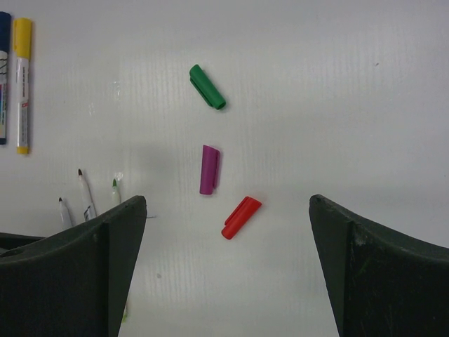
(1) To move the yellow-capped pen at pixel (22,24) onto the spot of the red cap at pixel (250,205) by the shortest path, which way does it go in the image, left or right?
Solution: right
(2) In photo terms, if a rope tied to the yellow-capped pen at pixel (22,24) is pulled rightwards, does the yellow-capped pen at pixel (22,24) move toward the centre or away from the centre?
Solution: toward the centre
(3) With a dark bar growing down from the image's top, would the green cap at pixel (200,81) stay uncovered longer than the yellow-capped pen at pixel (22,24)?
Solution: yes
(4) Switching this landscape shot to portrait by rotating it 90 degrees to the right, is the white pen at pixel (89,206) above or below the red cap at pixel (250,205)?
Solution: above
